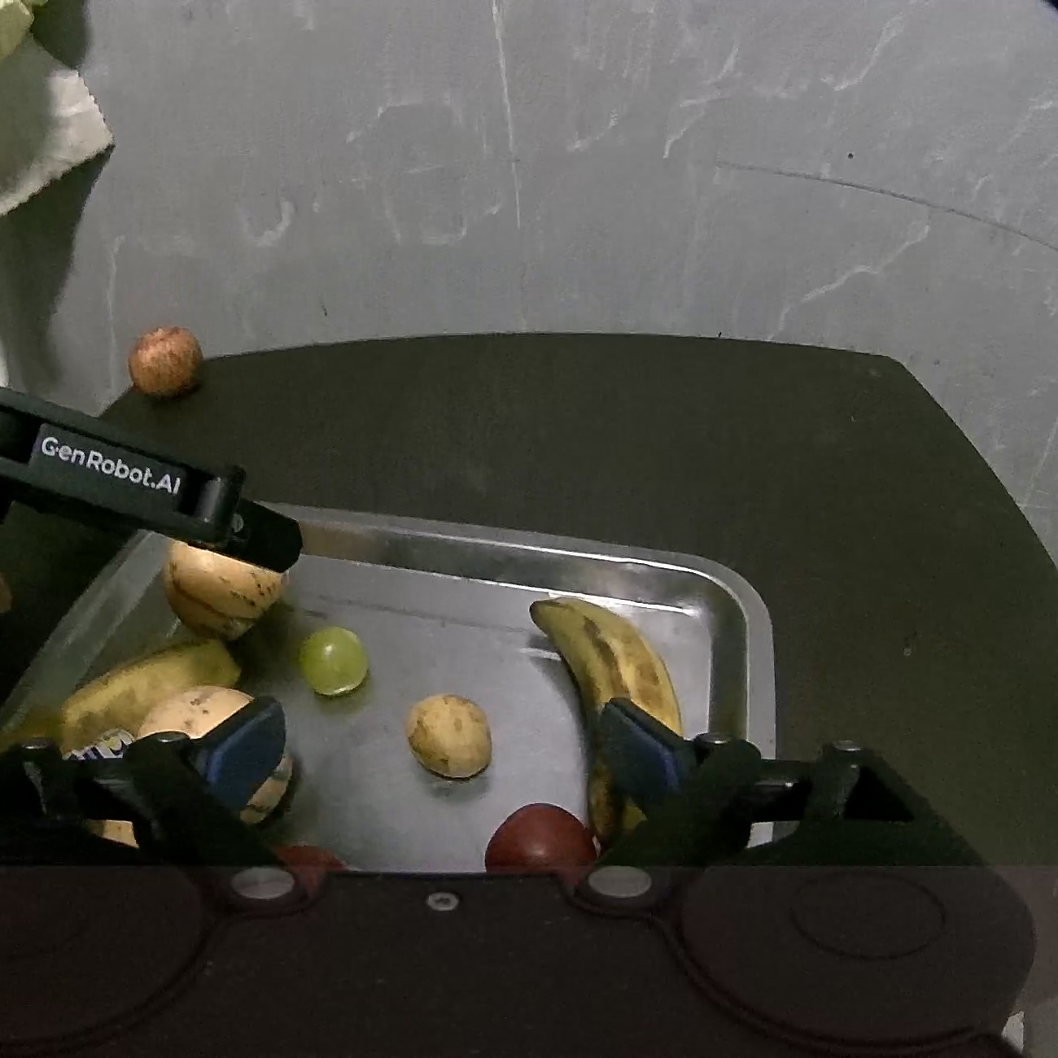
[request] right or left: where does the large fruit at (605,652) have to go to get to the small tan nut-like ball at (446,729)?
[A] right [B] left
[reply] B
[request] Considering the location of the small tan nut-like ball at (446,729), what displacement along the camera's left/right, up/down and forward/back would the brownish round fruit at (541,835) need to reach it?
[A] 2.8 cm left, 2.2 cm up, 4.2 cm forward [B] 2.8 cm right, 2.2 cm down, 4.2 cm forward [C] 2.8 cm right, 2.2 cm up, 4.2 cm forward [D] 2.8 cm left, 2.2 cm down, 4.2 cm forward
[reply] A
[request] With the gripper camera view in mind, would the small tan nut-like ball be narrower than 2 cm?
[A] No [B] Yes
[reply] A
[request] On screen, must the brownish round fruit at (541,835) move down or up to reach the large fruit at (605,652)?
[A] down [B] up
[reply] B
